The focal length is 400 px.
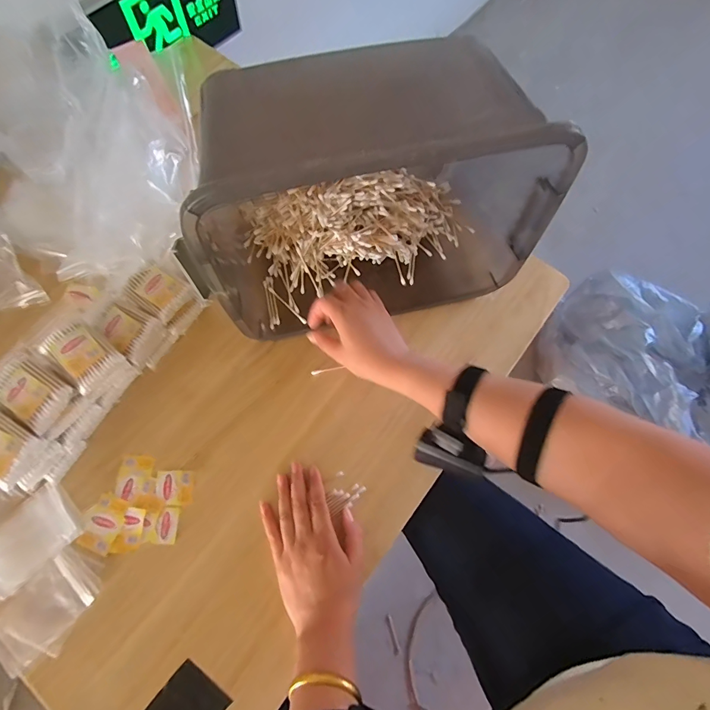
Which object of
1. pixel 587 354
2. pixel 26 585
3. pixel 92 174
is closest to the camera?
pixel 26 585

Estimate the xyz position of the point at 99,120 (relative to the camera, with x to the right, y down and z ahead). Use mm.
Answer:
(-318, -292, 497)

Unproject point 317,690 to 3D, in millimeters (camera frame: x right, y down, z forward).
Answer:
(-33, 292, 347)

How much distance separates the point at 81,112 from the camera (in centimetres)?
49.4

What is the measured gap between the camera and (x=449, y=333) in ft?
1.756

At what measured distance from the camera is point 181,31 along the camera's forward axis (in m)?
0.687

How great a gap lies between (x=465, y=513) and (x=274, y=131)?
0.476m

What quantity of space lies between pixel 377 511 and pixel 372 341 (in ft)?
0.654

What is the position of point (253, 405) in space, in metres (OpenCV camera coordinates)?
(-0.131, 0.065, 0.513)

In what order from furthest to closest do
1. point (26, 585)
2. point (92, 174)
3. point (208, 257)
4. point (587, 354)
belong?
point (587, 354)
point (92, 174)
point (26, 585)
point (208, 257)

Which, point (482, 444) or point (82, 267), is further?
point (82, 267)

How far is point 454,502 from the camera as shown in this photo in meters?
0.480

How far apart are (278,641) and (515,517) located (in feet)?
0.980

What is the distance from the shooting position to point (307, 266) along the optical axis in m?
0.527

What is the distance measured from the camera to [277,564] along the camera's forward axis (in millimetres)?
434

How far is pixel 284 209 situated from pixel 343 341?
0.649ft

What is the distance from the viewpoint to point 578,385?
0.937m

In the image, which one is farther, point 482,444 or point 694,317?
point 694,317

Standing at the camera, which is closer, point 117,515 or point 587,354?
point 117,515

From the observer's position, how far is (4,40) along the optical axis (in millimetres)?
510

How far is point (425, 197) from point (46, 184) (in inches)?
19.17

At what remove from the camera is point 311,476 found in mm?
466

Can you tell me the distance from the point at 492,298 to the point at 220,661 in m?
0.546
